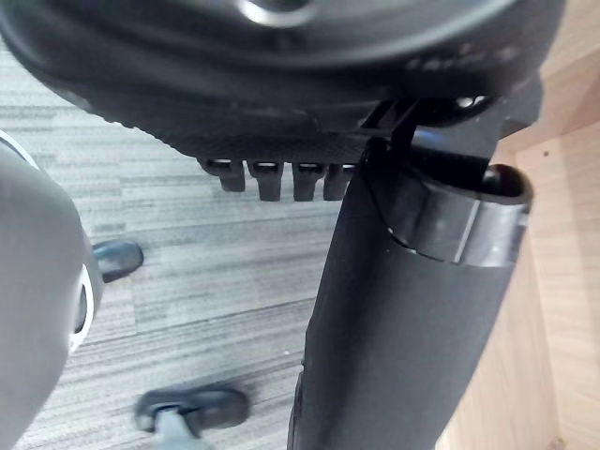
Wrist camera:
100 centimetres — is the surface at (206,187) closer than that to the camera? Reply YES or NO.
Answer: YES
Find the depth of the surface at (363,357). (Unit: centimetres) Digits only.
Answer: 4.9
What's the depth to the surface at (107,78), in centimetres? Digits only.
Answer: 3.9
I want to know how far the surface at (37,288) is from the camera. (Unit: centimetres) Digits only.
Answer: 13.9
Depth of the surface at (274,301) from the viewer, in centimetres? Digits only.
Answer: 59.3
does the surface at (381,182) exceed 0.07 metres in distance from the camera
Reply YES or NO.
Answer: NO
